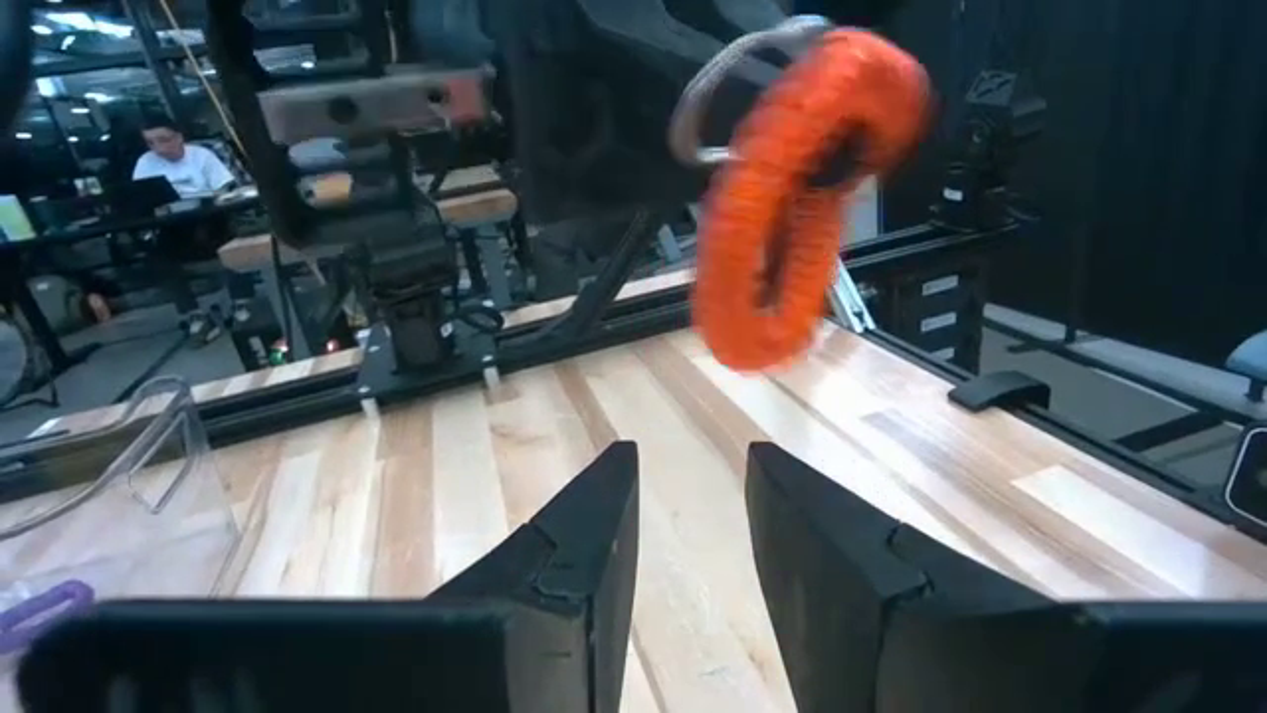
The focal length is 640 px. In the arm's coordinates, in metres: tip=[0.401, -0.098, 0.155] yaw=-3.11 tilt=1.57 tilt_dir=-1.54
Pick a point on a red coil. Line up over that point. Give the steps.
Red coil: at (804, 199)
Going straight down, the gripper lands: below the picture
Offset right in the picture ≈ 0.025 m
Offset up in the picture ≈ 0.009 m
Picture right, in the arm's axes = (cos(yaw), sin(yaw)) = (cos(-3.11), sin(-3.11)) = (-1.000, -0.032)
Picture up, in the arm's axes = (-sin(yaw), cos(yaw)) = (0.032, -1.000)
Move = offset right × picture right + offset up × picture up = 0.025 × (-1.000, -0.032) + 0.009 × (0.032, -1.000) = (-0.025, -0.010) m
New position = tip + move = (0.401, -0.098) + (-0.025, -0.010) = (0.376, -0.108) m
Distance to move = √((-0.025)² + (-0.010)²) = 0.027 m
Lined up to begin with (within 0.02 m)? 0.027 ≥ 0.02, so no
